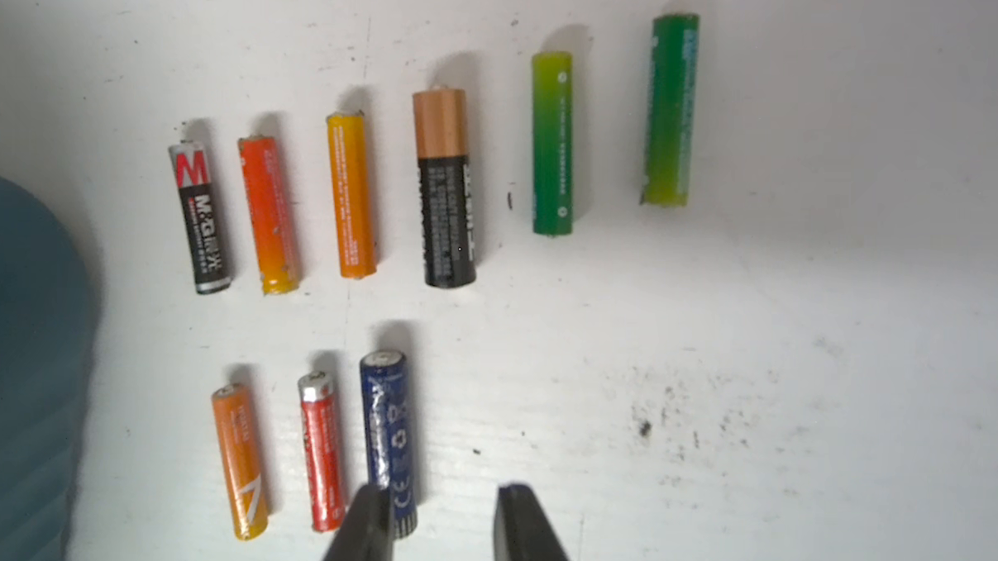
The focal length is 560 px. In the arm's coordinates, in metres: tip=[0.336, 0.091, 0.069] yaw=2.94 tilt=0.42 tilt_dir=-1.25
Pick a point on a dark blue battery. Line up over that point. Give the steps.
Dark blue battery: at (386, 392)
Going straight down, the gripper lands at: (478, 369)
Error right in the picture ≈ -0.024 m
Error up in the picture ≈ -0.005 m
Picture right, in the arm's axes = (cos(yaw), sin(yaw)) = (cos(2.94), sin(2.94)) = (-0.980, 0.200)
Picture up, in the arm's axes = (-sin(yaw), cos(yaw)) = (-0.200, -0.980)
Move = error right × picture right + error up × picture up = -0.024 × (-0.980, 0.200) + (-0.005) × (-0.200, -0.980) = (0.025, 0.000) m
Target = tip + move = (0.336, 0.091) + (0.025, 0.000) = (0.361, 0.091) m
Length of the move = √(0.025² + 0.000²) = 0.025 m
Lined up before moving (within 0.02 m)? 0.025 ≥ 0.02, so no
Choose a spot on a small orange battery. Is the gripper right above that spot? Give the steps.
Small orange battery: at (231, 399)
Going straight down, the gripper lands at: (478, 369)
Error right in the picture ≈ -0.074 m
Error up in the picture ≈ -0.013 m
Picture right, in the arm's axes = (cos(yaw), sin(yaw)) = (cos(2.94), sin(2.94)) = (-0.980, 0.200)
Picture up, in the arm's axes = (-sin(yaw), cos(yaw)) = (-0.200, -0.980)
Move = error right × picture right + error up × picture up = -0.074 × (-0.980, 0.200) + (-0.013) × (-0.200, -0.980) = (0.075, -0.002) m
Target = tip + move = (0.336, 0.091) + (0.075, -0.002) = (0.411, 0.089) m
Length of the move = √(0.075² + (-0.002)²) = 0.075 m
Lined up (within 0.02 m)? 0.075 ≥ 0.02, so no
